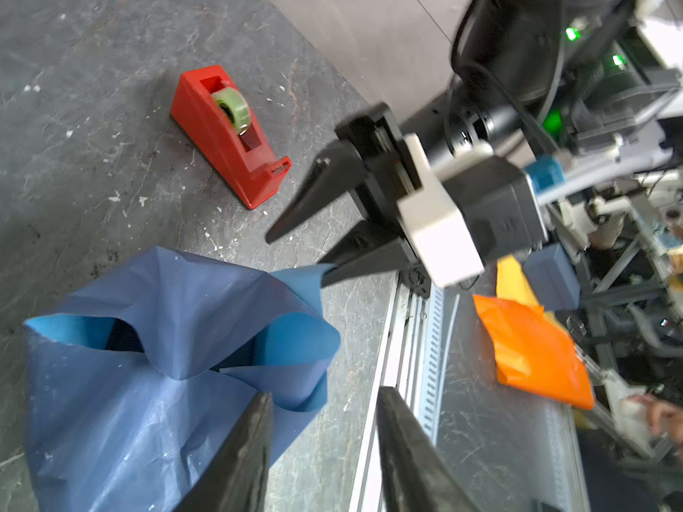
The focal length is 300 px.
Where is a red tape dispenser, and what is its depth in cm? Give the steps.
Position in the image: (223, 141)
Endpoints: (202, 153), (254, 114)
Size in the image = √((254 − 202)² + (153 − 114)²) = 65 px
Physical size ≈ 8.0 cm
Distance = focal length × physical size / size in the image = 300 × 8.0 / 65 = 36.9 cm
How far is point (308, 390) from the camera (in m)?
0.15
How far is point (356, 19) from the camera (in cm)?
63.0
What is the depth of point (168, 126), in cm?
36.5
